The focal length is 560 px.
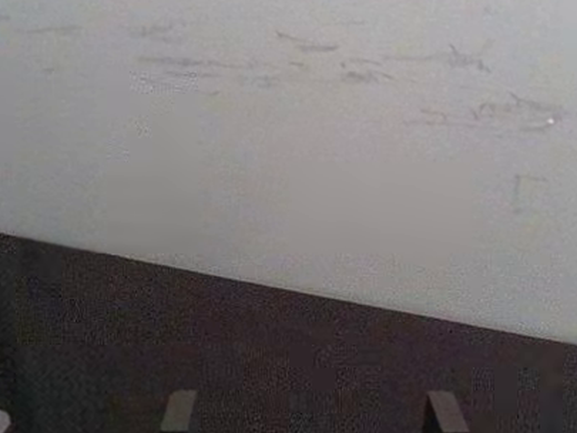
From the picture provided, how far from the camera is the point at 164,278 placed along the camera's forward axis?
0.426 m

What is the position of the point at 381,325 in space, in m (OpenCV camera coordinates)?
(0.065, 0.077, 0.392)

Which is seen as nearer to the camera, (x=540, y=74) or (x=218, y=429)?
(x=218, y=429)

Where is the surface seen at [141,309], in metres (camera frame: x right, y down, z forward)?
(-0.102, 0.065, 0.389)

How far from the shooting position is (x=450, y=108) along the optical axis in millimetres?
359

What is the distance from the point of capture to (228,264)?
1.470 feet

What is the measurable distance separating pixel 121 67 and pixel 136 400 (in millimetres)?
229

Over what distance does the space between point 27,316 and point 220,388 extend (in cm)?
14.5

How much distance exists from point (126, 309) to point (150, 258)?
0.267ft

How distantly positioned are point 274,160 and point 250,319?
0.374 feet

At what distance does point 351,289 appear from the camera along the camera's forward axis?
0.432 meters

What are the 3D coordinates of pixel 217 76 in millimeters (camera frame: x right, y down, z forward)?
(-49, -96, 386)

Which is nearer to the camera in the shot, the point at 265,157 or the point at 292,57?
the point at 292,57

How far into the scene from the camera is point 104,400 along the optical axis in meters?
0.311

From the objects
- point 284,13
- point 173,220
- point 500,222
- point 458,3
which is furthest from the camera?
point 173,220

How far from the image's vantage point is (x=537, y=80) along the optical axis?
0.340 meters

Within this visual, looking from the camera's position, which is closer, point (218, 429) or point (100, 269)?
point (218, 429)

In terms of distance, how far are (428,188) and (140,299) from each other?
0.216 metres

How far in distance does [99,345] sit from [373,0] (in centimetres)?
27.3

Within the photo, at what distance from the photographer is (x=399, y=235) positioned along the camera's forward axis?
40.4 cm

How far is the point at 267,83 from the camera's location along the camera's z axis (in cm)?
38.0

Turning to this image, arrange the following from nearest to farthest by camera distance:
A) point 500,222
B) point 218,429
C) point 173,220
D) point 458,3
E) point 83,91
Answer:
1. point 218,429
2. point 458,3
3. point 500,222
4. point 83,91
5. point 173,220

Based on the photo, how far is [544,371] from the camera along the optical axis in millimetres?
362
